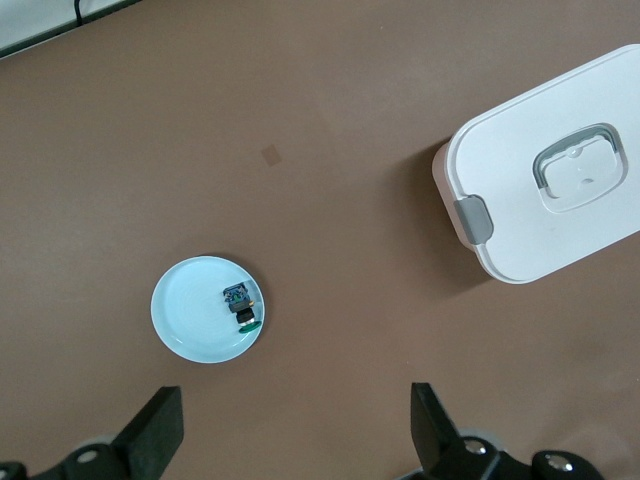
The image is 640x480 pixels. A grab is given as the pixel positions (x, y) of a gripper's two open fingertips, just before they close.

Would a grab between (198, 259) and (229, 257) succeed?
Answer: No

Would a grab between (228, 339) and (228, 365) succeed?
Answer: Yes

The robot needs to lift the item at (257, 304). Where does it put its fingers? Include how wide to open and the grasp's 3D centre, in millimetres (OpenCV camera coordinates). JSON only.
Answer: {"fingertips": [[221, 304], [272, 309]], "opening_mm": 84, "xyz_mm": [-128, 106, 654]}

